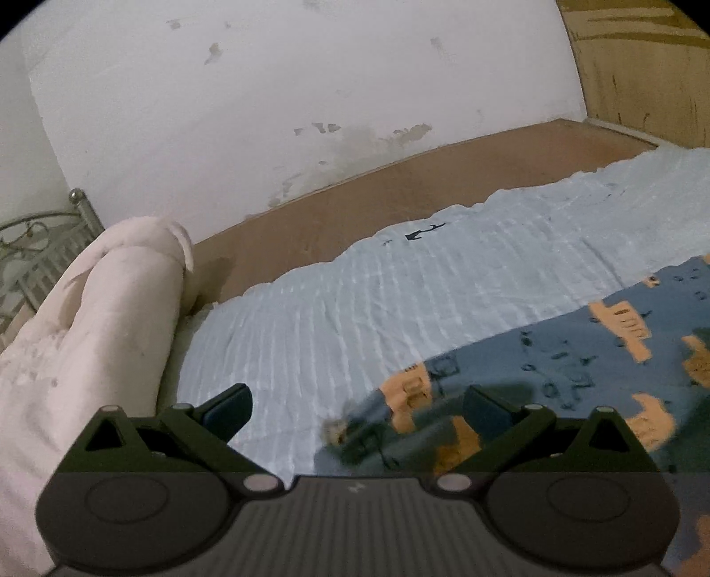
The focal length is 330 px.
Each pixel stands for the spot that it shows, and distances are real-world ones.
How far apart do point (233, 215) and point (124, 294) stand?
931 millimetres

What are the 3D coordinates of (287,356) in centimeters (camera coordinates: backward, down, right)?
(-37.5, 5.8, -8.3)

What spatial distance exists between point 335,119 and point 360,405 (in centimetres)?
110.4

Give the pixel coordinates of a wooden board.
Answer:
(643,66)

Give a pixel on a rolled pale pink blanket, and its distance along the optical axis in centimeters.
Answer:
(102, 319), 34.3 centimeters

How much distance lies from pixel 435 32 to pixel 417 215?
82.7cm

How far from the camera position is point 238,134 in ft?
3.489

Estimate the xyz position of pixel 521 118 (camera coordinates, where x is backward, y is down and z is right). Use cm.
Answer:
(-102.9, -74.3, 64.2)

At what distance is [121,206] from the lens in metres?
1.165

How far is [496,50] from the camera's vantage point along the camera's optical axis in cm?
87.5

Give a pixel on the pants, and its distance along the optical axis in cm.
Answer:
(577, 355), 22.0 cm

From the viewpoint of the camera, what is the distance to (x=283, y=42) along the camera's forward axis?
86.7cm

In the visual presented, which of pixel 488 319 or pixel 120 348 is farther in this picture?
pixel 120 348

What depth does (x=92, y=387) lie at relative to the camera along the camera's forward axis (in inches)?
10.45

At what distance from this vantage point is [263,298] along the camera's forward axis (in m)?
0.518

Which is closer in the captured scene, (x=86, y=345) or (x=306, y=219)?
(x=86, y=345)

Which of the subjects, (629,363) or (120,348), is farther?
(120,348)

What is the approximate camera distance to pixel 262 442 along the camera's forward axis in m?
0.288

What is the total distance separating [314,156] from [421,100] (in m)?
0.452

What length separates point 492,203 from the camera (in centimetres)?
47.8
